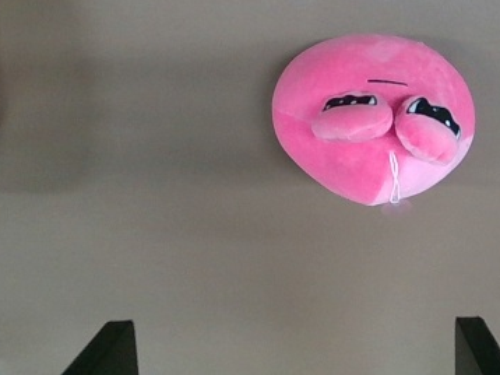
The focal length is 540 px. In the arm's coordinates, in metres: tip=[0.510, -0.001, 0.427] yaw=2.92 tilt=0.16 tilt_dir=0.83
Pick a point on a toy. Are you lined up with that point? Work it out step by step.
Toy: pixel (373, 114)
Spot straight below the gripper: (340, 127)
Error right in the image ≈ 0.024 m
Error up in the image ≈ 0.010 m
Image right, in the arm's axes = (cos(yaw), sin(yaw)) = (cos(2.92), sin(2.92)) = (-0.976, 0.220)
Image up, in the arm's axes = (-sin(yaw), cos(yaw)) = (-0.220, -0.976)
Move = error right · image right + error up · image up = 0.024 · (-0.976, 0.220) + 0.010 · (-0.220, -0.976) = (-0.026, -0.004) m
Goal = tip + move = (0.510, -0.001) + (-0.026, -0.004) = (0.484, -0.005) m
Distance to move = √((-0.026)² + (-0.004)²) = 0.026 m
Lined up (within 0.02 m)? 0.026 ≥ 0.02, so no
